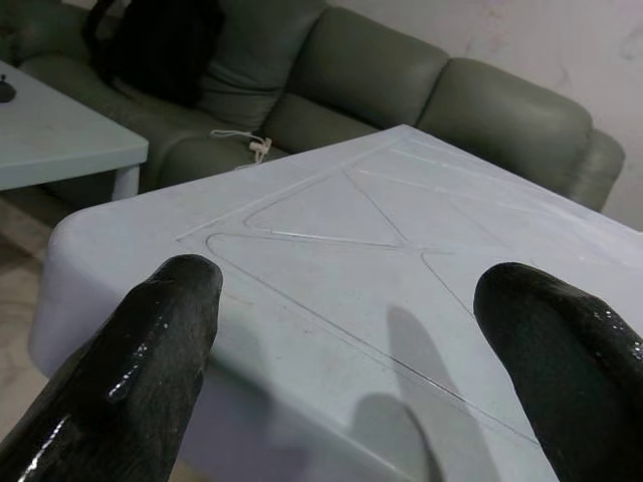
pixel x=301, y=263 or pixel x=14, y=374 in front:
Pixel x=301, y=263.
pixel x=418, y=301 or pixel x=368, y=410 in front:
Pixel x=368, y=410.
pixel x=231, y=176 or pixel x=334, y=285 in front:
Pixel x=334, y=285.
